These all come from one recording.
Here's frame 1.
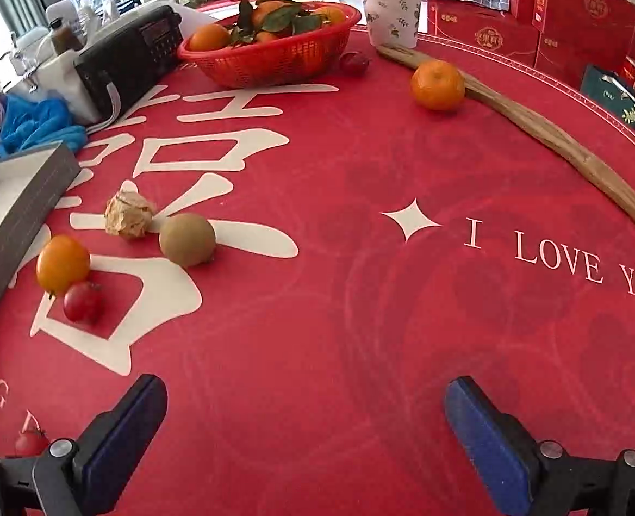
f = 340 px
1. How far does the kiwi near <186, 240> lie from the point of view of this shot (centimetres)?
14.4 cm
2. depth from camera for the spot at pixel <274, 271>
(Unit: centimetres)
15.2 cm
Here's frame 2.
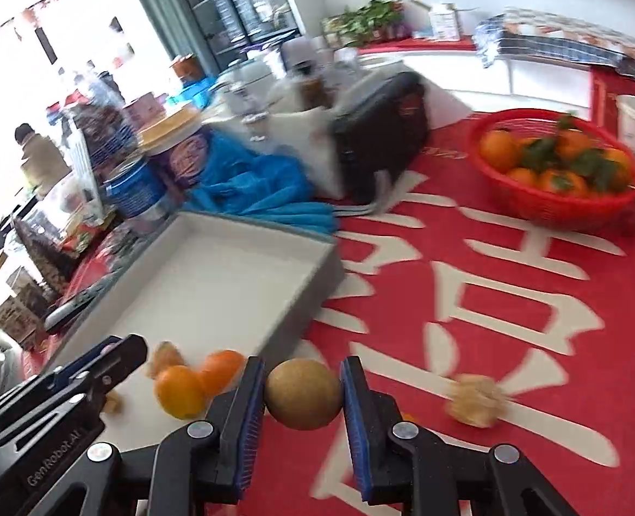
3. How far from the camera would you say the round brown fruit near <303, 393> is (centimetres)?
10.2 cm
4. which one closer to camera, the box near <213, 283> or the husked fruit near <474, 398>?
The husked fruit
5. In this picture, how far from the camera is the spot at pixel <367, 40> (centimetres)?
157.9 cm
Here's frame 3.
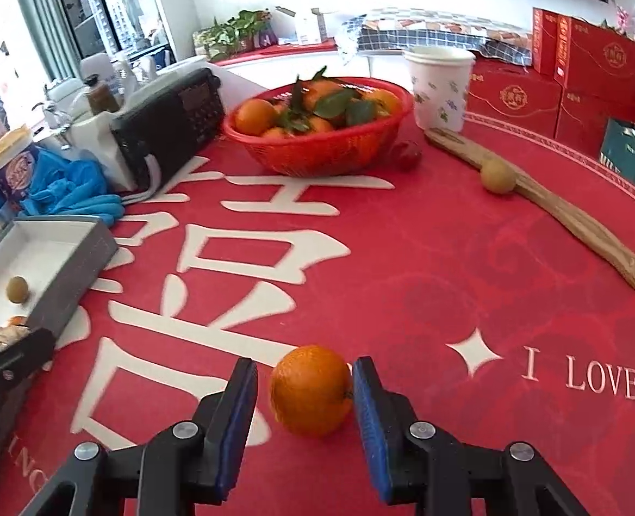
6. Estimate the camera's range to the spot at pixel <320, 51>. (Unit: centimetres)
139.0 cm
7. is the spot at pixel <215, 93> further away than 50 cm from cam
No
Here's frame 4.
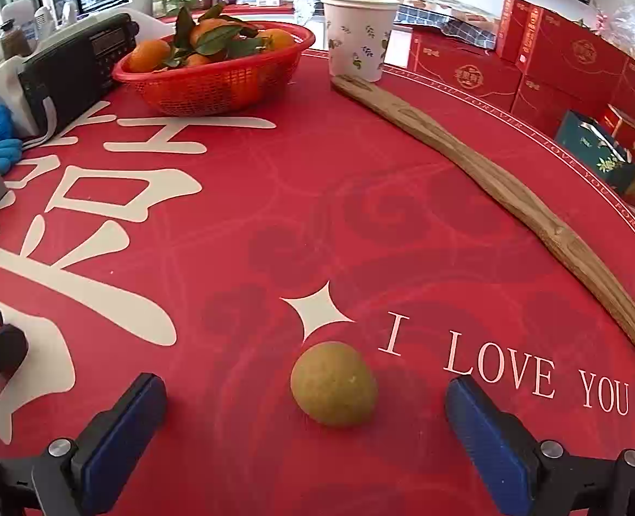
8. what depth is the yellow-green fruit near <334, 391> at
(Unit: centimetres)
9.3 cm
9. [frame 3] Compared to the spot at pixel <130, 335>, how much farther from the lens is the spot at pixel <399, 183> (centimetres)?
6.9 cm
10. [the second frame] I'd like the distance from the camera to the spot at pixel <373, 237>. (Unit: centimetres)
28.3 cm
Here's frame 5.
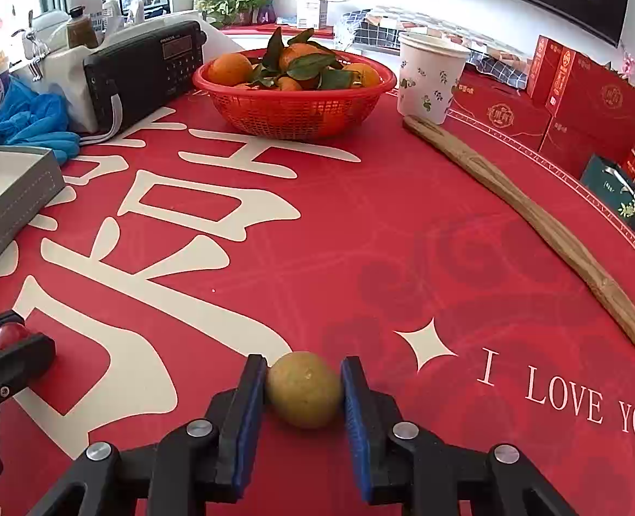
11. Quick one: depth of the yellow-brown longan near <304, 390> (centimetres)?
10.1 cm
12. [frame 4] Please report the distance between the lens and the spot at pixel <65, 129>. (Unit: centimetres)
24.9 cm
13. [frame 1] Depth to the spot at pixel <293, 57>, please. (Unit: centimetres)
22.9 cm
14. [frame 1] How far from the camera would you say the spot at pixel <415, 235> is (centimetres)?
15.5 cm
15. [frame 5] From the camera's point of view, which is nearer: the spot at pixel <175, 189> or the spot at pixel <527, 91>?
The spot at pixel <175, 189>
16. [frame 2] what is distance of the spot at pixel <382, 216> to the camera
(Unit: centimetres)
30.0 cm
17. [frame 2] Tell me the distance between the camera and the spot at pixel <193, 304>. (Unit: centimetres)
28.4 cm
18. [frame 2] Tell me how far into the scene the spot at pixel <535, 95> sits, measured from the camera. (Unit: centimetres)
114.7 cm
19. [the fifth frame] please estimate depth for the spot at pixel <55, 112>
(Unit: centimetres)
23.7 cm
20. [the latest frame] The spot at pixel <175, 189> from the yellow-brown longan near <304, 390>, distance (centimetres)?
16.4 cm
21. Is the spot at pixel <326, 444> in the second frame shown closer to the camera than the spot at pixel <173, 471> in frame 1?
No
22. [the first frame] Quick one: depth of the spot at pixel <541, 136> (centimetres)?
18.5 cm
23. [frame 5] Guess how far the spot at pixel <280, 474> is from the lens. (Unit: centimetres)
9.9 cm
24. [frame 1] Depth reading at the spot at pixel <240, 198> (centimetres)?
18.4 cm
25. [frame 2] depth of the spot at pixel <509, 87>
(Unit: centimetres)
121.2 cm
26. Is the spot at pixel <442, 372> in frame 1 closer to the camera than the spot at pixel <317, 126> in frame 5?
Yes
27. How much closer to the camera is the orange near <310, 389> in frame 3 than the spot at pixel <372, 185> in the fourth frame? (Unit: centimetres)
7.3 cm
